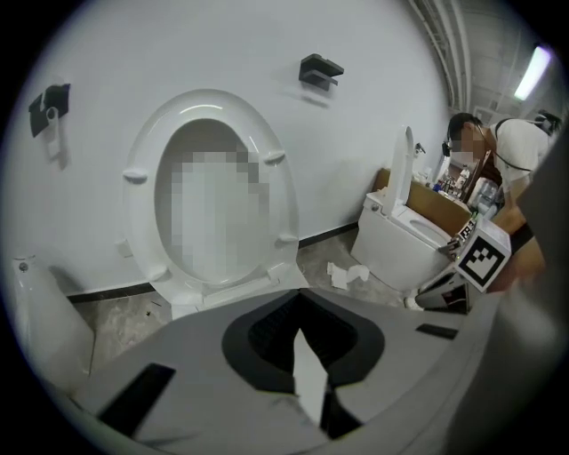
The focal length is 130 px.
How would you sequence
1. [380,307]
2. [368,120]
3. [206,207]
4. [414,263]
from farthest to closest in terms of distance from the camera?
[368,120] > [414,263] > [206,207] > [380,307]

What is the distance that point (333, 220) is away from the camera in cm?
105.1

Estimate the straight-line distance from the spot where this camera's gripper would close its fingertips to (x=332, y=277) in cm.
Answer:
79.6

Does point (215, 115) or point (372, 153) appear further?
point (372, 153)

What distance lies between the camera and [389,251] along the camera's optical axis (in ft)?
2.31

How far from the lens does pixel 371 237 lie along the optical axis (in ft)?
2.61

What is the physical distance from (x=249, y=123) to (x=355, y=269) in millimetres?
936

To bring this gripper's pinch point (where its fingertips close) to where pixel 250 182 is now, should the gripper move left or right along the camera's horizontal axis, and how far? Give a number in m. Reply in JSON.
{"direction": "left", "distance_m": 0.095}

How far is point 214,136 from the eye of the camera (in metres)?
0.19

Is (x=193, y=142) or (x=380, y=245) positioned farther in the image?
(x=380, y=245)

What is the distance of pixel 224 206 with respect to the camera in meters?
0.27

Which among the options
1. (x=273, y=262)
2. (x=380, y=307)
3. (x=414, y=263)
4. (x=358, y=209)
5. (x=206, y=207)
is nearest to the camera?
(x=380, y=307)

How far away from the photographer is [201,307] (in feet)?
0.79

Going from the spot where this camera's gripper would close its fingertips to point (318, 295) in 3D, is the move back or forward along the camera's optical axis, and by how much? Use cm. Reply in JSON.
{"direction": "back", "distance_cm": 1.7}

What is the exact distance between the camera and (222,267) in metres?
0.27

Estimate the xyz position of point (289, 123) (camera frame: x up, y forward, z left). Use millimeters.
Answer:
(425, 493, 17)

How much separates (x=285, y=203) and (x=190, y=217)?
0.658 ft

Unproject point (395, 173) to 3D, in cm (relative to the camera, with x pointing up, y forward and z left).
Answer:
(26.0, 57.3, -52.7)

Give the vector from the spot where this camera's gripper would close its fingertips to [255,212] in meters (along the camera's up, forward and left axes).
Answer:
(0.078, 0.179, 0.091)

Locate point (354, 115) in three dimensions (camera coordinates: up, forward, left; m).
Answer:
(0.617, 0.597, -0.345)

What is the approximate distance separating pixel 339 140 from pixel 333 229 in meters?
0.70

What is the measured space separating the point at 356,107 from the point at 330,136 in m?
0.27

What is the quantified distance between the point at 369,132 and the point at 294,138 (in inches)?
22.45

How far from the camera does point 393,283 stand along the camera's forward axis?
724 millimetres

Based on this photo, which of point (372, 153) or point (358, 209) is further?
point (358, 209)

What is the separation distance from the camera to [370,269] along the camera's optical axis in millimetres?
858

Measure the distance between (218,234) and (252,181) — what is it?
0.457ft
